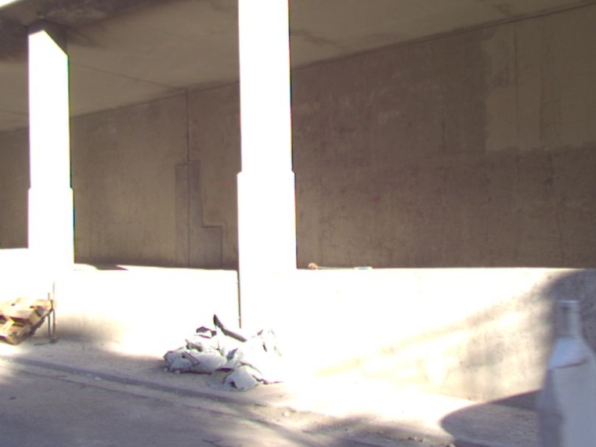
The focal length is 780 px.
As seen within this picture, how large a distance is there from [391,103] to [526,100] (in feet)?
7.53

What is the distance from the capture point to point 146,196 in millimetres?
16756

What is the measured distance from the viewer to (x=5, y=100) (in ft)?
54.1

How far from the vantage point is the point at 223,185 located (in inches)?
601

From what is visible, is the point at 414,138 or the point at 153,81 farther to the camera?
the point at 153,81

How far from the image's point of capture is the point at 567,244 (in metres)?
10.9

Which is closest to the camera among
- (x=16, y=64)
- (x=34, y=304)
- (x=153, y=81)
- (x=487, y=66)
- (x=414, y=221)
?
(x=34, y=304)

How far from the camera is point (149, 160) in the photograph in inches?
657

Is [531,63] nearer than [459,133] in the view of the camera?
Yes

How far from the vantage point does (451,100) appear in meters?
12.1

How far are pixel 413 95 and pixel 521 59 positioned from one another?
1.84 m

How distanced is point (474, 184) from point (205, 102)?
20.2 ft

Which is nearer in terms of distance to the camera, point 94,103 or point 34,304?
point 34,304

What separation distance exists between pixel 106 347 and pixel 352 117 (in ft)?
19.3

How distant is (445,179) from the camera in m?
12.2

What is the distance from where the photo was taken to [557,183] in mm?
10981

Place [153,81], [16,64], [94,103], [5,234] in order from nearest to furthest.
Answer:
[16,64], [153,81], [94,103], [5,234]

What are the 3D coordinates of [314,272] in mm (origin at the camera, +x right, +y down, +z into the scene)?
(164, 473, 7724)

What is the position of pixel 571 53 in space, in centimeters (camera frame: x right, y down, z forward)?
(382, -230, 1095)

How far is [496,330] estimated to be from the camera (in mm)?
6470

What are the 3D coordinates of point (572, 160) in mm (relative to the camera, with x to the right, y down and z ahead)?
(3812, -850, 10890)

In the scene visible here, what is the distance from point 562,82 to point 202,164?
7.34m

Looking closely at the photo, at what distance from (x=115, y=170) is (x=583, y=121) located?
10.4m
